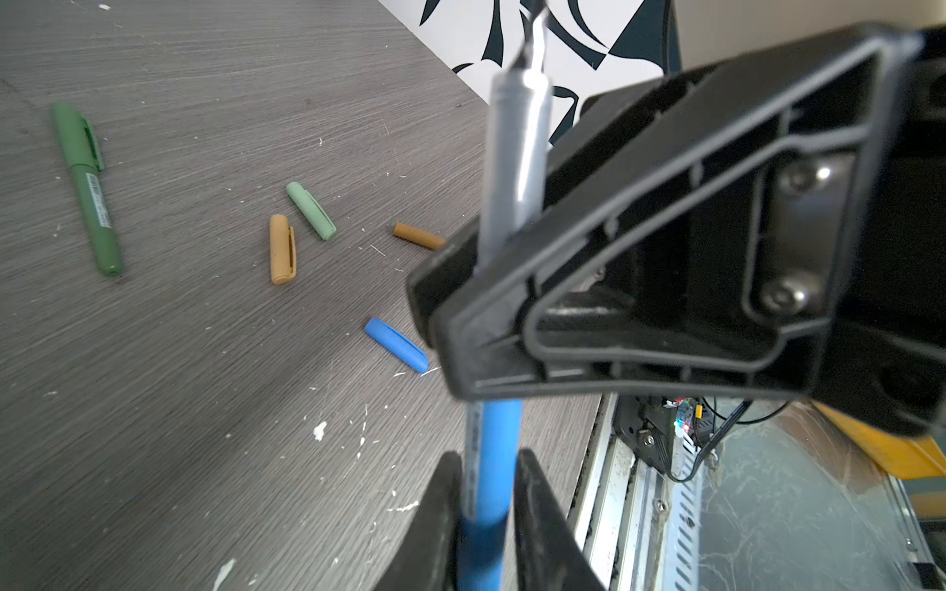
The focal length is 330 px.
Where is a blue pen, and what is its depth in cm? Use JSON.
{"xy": [497, 438], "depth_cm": 6.4}
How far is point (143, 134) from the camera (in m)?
0.265
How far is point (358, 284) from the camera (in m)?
0.289
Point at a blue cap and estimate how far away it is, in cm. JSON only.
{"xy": [379, 329], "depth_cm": 26.5}
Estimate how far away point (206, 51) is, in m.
0.341
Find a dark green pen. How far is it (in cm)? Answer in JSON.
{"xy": [93, 216], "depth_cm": 21.2}
